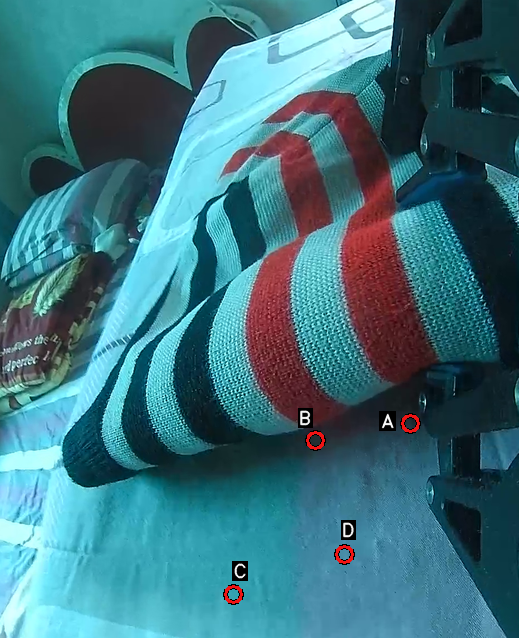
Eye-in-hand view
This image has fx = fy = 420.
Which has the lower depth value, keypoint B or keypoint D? keypoint D
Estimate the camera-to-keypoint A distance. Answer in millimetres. 143mm
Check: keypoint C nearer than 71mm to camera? no
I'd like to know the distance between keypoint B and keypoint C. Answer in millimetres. 73mm
